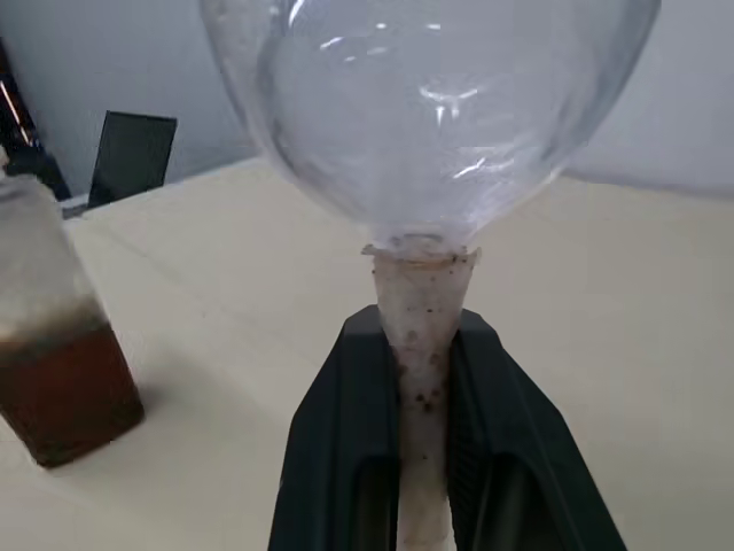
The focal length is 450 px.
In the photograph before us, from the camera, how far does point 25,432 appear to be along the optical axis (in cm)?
20.8

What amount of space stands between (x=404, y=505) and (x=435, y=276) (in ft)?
0.139

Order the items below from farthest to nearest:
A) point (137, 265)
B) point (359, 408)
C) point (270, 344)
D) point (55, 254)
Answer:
point (137, 265), point (270, 344), point (55, 254), point (359, 408)

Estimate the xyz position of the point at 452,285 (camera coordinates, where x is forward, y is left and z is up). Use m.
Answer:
(0.070, -0.014, -0.002)

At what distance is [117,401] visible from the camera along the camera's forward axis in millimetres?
231

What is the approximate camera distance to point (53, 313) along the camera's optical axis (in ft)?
0.657

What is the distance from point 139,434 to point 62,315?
0.076 m

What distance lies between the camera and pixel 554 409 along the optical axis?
0.064 metres

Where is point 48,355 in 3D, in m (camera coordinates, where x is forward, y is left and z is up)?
(0.202, 0.141, -0.037)

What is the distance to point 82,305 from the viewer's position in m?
0.211

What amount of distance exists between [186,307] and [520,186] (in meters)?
0.306

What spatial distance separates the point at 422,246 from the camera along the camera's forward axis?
7.0 centimetres

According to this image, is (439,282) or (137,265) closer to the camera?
(439,282)

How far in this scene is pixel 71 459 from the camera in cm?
22.4

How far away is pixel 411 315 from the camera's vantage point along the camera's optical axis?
7.0cm

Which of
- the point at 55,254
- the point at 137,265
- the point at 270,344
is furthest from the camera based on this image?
the point at 137,265

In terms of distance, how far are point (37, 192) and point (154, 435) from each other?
131 mm

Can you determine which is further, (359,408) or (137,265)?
(137,265)

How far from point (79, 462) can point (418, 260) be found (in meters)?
0.237

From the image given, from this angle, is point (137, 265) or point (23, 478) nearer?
point (23, 478)

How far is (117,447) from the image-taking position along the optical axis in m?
0.231

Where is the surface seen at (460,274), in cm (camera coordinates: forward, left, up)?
(7.0, -1.5, 0.0)
